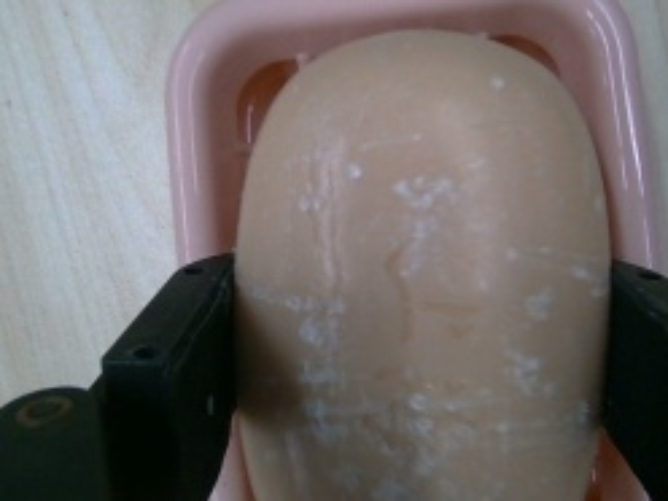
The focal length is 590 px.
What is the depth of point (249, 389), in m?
0.08
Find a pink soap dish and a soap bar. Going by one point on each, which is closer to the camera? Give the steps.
Pink soap dish: pixel (523, 1), depth ≈ 10.0 cm
Soap bar: pixel (424, 230), depth ≈ 6.8 cm
Depths: 6.8 < 10.0
Answer: soap bar
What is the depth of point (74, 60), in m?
0.14
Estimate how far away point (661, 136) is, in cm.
13.1
